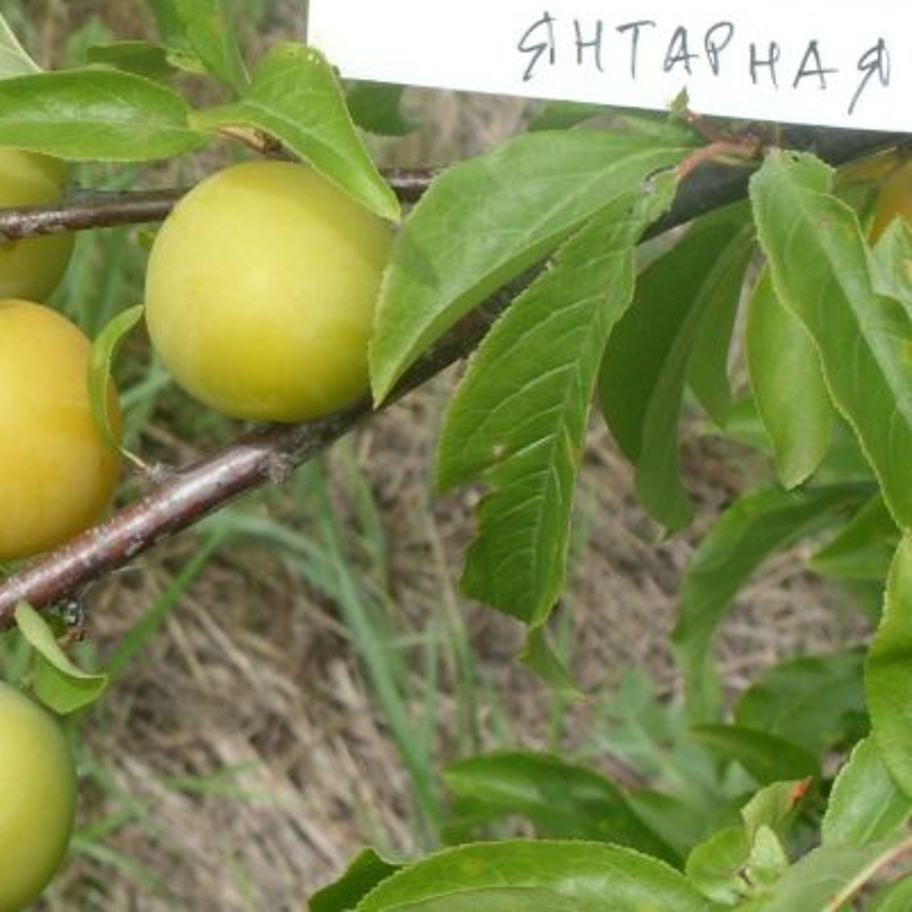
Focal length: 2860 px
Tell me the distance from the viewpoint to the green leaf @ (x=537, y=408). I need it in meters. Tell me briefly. I'd say 0.412m.
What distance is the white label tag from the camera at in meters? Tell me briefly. It's 0.418m away.
